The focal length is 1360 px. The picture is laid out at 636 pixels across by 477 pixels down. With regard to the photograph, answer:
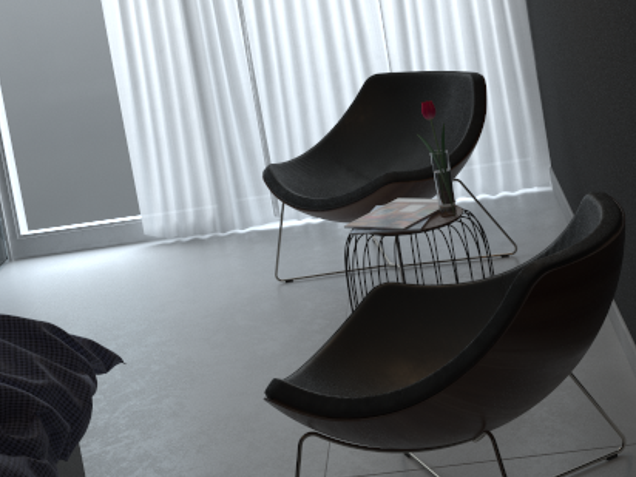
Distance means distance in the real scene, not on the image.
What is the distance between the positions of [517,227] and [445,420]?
2789 millimetres

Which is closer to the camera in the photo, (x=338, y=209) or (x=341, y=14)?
(x=338, y=209)

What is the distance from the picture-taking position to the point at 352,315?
3488mm

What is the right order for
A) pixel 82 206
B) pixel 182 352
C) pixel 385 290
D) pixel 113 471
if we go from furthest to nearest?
pixel 82 206
pixel 182 352
pixel 113 471
pixel 385 290

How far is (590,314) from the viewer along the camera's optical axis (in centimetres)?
286

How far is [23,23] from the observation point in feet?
20.1

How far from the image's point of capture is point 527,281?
2.71 metres

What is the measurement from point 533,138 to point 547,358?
3.29m

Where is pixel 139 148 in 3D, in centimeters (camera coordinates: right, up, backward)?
(-80, 40, -614)

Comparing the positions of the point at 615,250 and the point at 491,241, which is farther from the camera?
the point at 491,241

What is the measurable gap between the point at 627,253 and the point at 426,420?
109cm

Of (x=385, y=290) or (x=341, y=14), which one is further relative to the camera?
(x=341, y=14)

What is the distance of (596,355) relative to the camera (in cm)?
411

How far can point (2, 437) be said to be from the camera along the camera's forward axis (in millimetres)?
2829

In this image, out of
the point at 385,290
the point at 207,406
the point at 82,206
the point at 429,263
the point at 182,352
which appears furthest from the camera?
the point at 82,206

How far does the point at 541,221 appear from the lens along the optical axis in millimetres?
5579

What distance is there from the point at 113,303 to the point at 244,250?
69 cm

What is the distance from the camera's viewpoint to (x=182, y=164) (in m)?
6.15

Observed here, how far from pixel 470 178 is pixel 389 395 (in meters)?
3.30

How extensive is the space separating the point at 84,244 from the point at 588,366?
298 centimetres

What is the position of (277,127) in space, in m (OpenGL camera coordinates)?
(-0.18, 0.49, -6.04)

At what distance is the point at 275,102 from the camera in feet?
19.8

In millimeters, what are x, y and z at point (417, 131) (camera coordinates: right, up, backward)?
(393, 420, -5387)
